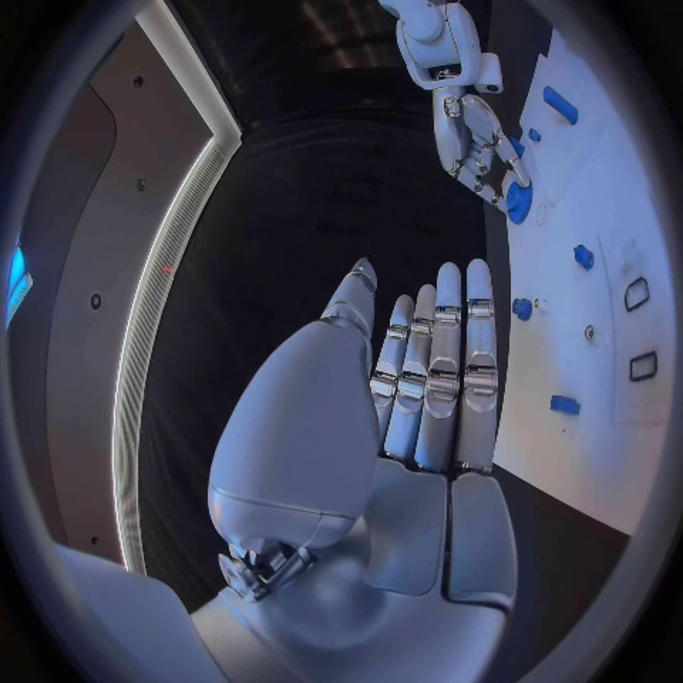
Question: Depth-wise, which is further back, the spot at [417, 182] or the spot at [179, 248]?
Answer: spot at [179, 248]

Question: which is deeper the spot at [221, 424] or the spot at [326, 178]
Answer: spot at [326, 178]

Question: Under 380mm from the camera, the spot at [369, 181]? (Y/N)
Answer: N.

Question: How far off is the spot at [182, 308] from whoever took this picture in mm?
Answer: 813

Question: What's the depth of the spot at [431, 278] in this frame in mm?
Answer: 571

